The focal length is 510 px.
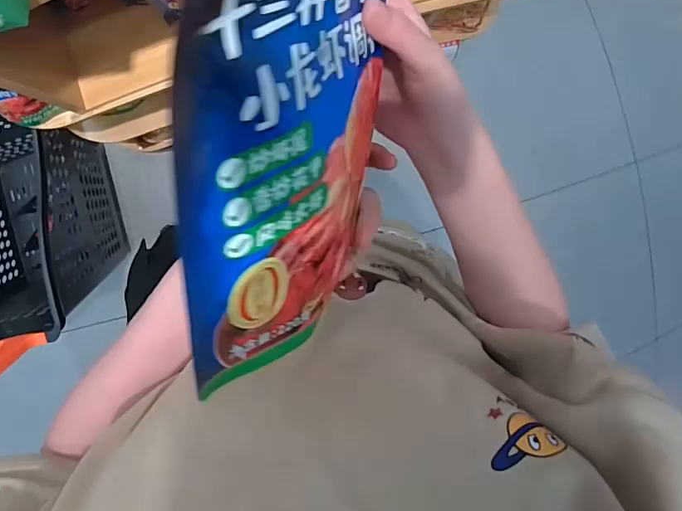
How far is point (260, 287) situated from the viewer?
187 millimetres

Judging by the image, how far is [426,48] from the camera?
0.225m

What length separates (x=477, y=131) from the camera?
0.285 meters

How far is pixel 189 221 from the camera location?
0.474ft

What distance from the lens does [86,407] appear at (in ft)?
1.067

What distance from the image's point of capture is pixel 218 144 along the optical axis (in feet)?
0.458

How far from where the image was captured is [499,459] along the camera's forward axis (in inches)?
8.01
